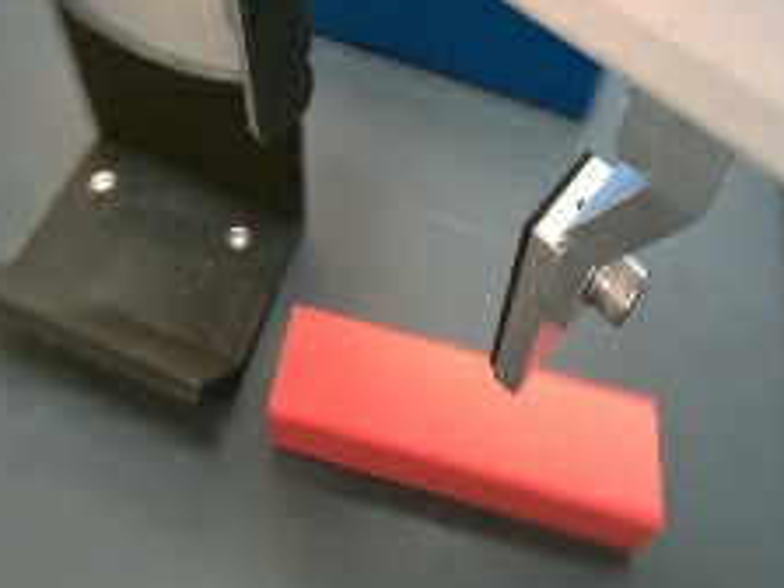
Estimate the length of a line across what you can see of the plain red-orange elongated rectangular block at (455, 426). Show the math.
Actual size ~ 14.9 cm
Opposite edges: (278, 380), (661, 480)
Size in the image = sqrt((661 - 278)**2 + (480 - 380)**2) = 396 px
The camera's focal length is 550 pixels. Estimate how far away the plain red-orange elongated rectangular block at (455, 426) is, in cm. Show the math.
Distance = focal length * actual size / size in the image = 550 * 14.9 / 396 = 20.7 cm
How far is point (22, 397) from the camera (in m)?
0.235
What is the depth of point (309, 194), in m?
0.291
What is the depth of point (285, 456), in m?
0.229
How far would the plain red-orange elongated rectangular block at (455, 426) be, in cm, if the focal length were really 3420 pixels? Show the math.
Distance = focal length * actual size / size in the image = 3420 * 14.9 / 396 = 128.7 cm
